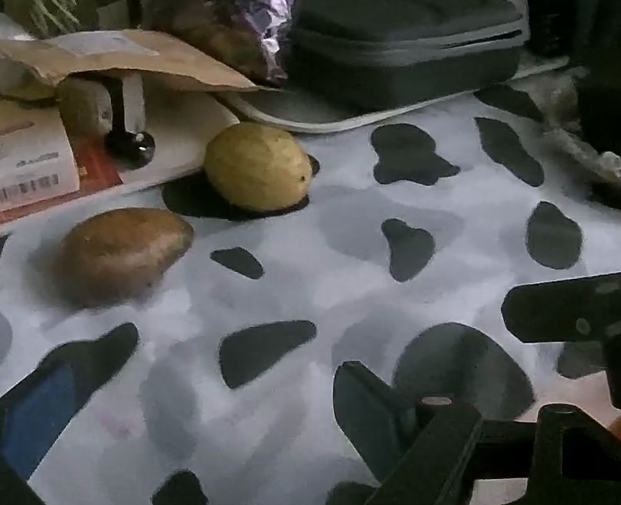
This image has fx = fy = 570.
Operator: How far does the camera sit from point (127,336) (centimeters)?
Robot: 25.9
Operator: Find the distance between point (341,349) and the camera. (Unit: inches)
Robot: 10.6
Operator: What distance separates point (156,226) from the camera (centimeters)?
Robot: 28.3
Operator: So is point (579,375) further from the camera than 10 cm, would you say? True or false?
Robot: True
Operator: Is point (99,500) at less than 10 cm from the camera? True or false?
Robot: False
